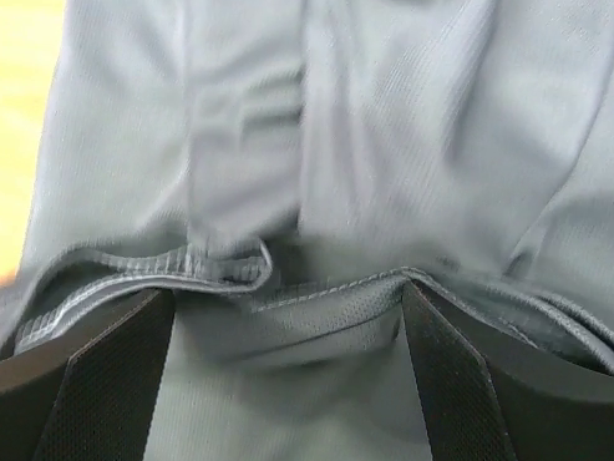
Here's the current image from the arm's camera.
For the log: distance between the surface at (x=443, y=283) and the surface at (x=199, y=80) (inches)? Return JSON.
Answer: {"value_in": 4.5}
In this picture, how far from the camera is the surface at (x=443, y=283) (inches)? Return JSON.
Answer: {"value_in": 6.4}
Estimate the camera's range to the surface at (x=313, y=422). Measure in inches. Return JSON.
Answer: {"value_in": 7.0}
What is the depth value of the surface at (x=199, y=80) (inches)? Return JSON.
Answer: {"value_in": 7.2}
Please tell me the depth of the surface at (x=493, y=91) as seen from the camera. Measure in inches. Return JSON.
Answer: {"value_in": 6.5}
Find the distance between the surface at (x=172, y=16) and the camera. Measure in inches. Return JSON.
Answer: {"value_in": 7.6}
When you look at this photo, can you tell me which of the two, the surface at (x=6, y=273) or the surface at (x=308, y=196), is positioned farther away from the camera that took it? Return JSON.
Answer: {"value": "surface at (x=6, y=273)"}
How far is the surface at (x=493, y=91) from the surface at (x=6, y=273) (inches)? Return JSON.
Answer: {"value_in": 7.9}
